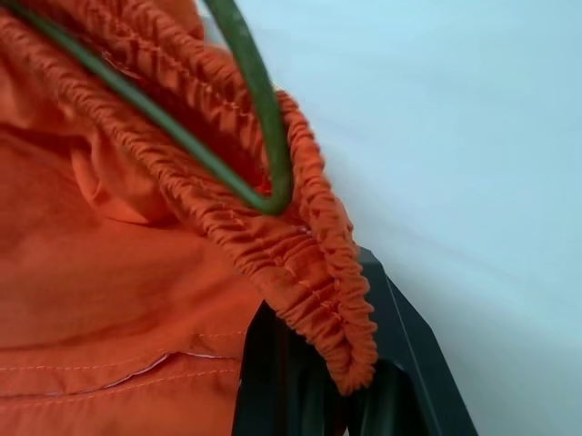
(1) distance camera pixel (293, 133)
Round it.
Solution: 0.06 metres from the camera.
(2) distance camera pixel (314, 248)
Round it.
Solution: 0.06 metres from the camera.
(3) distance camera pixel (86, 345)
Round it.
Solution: 0.10 metres from the camera.
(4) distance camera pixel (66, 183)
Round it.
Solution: 0.11 metres from the camera.
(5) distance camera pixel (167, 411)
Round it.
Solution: 0.09 metres from the camera.
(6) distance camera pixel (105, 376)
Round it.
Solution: 0.10 metres from the camera.
